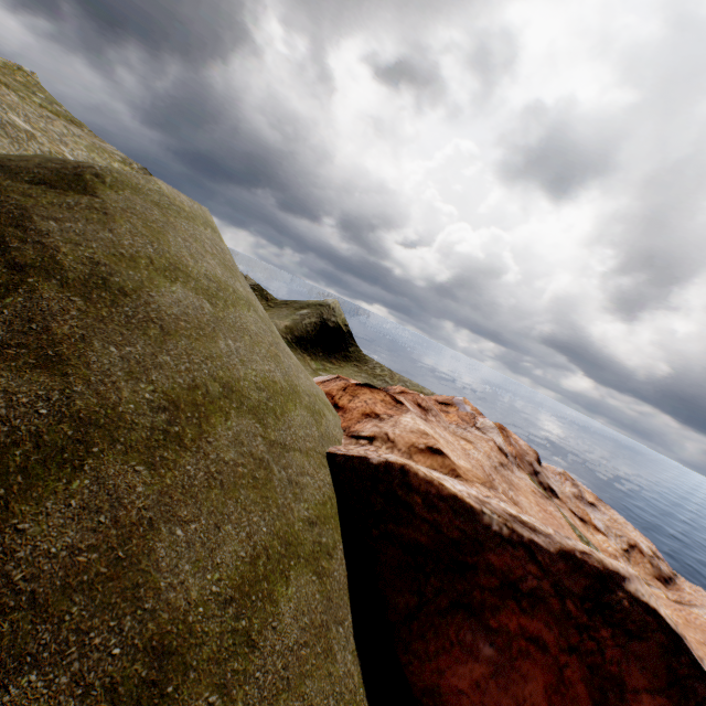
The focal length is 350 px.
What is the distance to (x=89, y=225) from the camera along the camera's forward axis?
8055 millimetres

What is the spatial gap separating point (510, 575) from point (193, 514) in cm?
919

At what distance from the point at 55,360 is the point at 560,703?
14411 millimetres

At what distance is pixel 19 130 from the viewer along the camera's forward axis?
26.6 metres

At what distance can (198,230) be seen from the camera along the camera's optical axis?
11570mm

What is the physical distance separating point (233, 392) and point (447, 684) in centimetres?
955

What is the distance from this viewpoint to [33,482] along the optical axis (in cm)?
504

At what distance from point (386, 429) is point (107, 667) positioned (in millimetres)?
9926

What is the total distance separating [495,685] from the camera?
934cm

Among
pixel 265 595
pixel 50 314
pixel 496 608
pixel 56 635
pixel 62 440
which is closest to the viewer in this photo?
pixel 56 635

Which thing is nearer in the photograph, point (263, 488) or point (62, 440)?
point (62, 440)

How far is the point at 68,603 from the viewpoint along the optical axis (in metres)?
4.69

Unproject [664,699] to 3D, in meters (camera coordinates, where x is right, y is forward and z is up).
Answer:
(8.38, 9.49, -9.33)

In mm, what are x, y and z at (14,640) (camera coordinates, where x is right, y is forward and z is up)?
(-4056, 4234, -3447)

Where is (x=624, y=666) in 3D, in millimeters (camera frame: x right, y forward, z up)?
(7547, 9797, -8710)

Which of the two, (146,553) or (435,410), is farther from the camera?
(435,410)

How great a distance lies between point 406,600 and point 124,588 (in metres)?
7.77

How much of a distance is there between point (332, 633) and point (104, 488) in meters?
5.90

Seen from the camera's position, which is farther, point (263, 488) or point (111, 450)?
point (263, 488)

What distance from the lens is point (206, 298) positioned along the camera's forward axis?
31.4 feet

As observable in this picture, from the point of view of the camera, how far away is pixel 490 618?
32.5ft

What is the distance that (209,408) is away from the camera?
25.3 ft

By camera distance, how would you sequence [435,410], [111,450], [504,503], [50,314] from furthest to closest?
[435,410] → [504,503] → [50,314] → [111,450]
